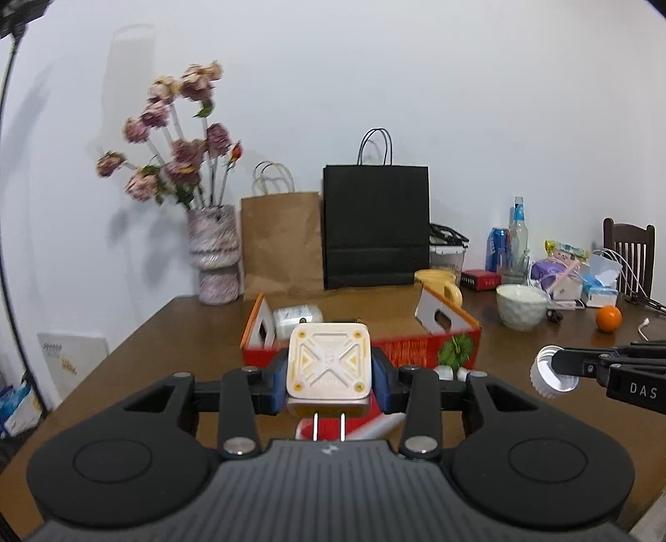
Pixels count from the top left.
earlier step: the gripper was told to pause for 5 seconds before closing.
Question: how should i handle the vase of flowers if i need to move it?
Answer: hold the vase steady with both hands and keep it upright so the blooms don't get knocked.

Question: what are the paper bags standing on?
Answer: a brown table

Question: Now determine: the point at (426, 48) or the white ribbed lid seen at (550, 375), which is farther from the camera?
Answer: point at (426, 48)

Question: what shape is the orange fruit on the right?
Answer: round, like a ball

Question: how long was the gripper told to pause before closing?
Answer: it was told to pause for 5 seconds.

